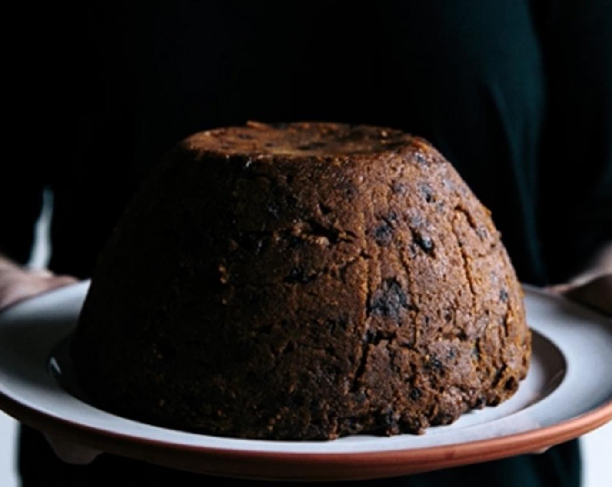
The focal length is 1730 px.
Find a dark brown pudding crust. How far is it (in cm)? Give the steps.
Location: (303, 288)
Endpoints: (90, 295), (516, 284)
Apparent size = √((516 - 90)² + (295 - 284)²) = 426 px
Actual size ≈ 16.5 cm
Depth = focal length · actual size / apparent size = 1730 · 16.5 / 426 = 67.0 cm
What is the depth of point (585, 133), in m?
0.86
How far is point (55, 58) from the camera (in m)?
0.86
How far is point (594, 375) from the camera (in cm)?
68.7
